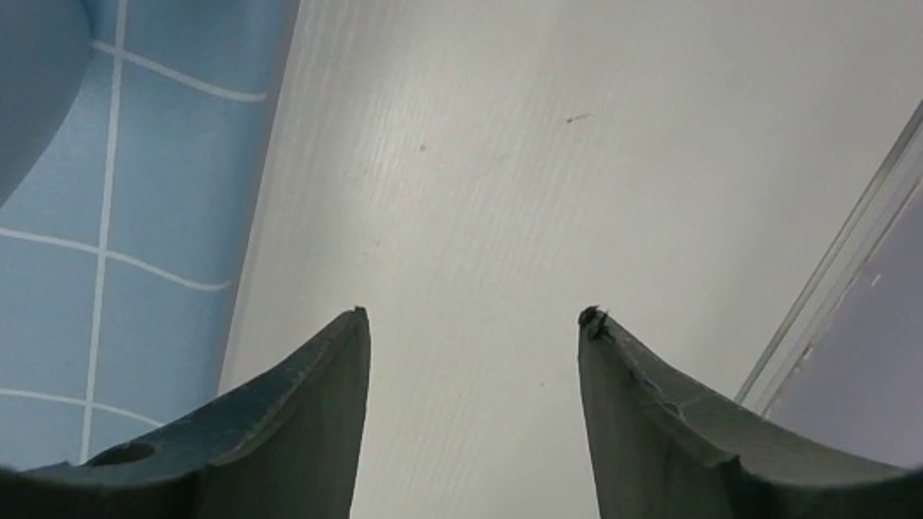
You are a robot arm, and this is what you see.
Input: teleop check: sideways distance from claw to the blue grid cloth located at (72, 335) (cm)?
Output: Left by 17.0 cm
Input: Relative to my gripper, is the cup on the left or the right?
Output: Left
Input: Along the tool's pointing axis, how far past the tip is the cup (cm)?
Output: About 6.2 cm
